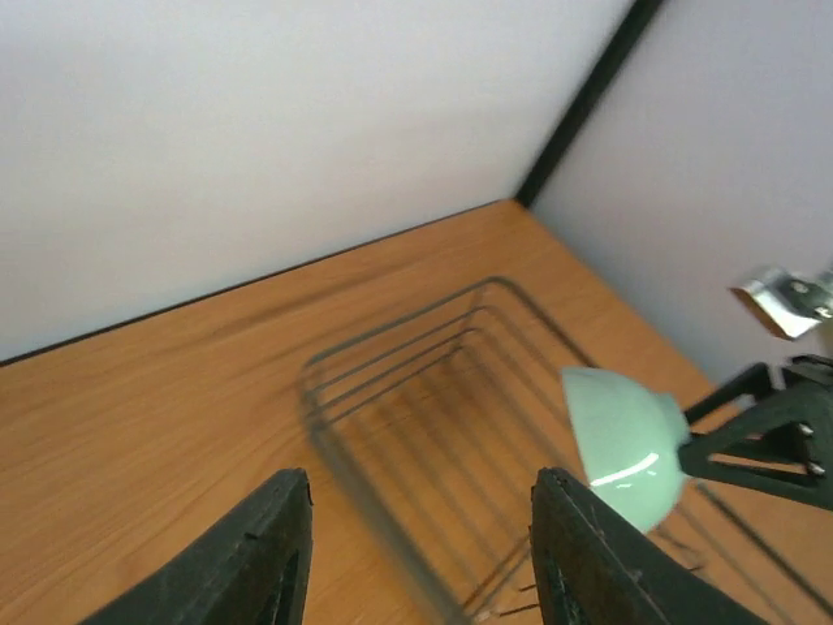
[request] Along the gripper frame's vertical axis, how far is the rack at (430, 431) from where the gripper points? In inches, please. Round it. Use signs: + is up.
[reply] -10
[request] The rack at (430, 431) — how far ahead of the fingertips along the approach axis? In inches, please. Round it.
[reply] 13
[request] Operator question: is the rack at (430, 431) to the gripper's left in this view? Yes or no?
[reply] no
